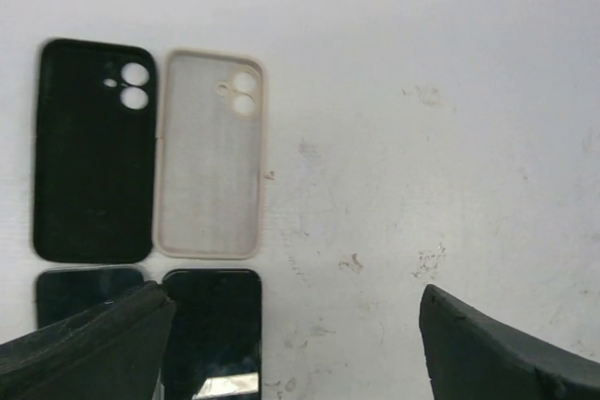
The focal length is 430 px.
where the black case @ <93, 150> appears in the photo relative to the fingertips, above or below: above
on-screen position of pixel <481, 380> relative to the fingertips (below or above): below
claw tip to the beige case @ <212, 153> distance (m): 0.199
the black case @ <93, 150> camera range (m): 0.293
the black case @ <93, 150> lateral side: left
